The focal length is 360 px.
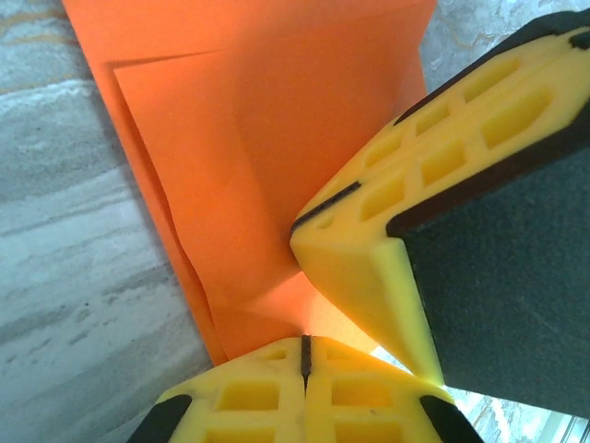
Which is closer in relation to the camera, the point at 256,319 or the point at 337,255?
the point at 337,255

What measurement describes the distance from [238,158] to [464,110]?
0.153 ft

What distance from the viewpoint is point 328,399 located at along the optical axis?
6.1 cm

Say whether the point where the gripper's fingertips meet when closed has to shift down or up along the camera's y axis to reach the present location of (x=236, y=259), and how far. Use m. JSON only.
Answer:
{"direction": "up", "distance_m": 0.027}

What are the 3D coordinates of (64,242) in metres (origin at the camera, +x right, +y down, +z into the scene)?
(-0.041, 0.004, 0.063)

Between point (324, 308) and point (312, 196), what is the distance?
0.031 meters

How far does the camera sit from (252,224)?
0.083 m

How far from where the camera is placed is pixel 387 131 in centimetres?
8.9

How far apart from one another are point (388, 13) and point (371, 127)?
0.112 feet

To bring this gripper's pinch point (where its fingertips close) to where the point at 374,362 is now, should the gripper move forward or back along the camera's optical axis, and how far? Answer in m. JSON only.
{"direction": "back", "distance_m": 0.019}

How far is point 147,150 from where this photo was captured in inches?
2.72

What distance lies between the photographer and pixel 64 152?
6.2 centimetres

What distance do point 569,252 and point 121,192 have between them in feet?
0.233

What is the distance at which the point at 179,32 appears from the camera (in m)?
0.071

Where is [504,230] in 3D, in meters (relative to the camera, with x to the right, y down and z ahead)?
(0.025, 0.001, 0.044)

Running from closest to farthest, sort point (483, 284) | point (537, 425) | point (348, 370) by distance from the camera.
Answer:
point (483, 284), point (348, 370), point (537, 425)

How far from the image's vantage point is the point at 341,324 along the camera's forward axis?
4.03 inches

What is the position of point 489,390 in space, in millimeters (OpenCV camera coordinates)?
(33, 29, 63)

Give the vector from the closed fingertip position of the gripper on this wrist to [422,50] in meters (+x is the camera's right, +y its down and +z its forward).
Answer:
(0.038, -0.089, 0.021)

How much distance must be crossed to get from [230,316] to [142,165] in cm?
3.8

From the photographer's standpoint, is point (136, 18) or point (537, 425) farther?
point (537, 425)

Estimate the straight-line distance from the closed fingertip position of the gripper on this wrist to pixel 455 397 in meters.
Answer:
0.086

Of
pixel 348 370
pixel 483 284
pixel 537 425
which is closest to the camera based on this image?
pixel 483 284

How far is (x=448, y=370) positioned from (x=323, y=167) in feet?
0.178

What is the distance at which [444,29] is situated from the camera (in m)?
0.119

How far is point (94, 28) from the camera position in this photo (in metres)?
0.063

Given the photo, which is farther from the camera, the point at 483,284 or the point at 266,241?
the point at 266,241
